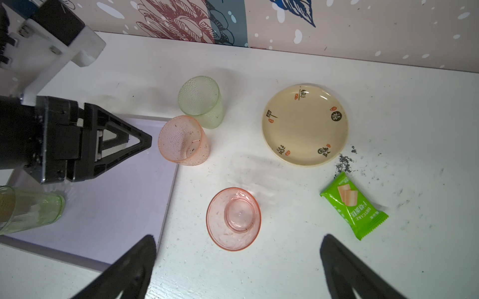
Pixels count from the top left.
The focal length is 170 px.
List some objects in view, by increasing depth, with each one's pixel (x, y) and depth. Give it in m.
- green snack packet: [362, 216]; 0.251 m
- beige plate: [304, 125]; 0.320 m
- light purple tray: [103, 216]; 0.324 m

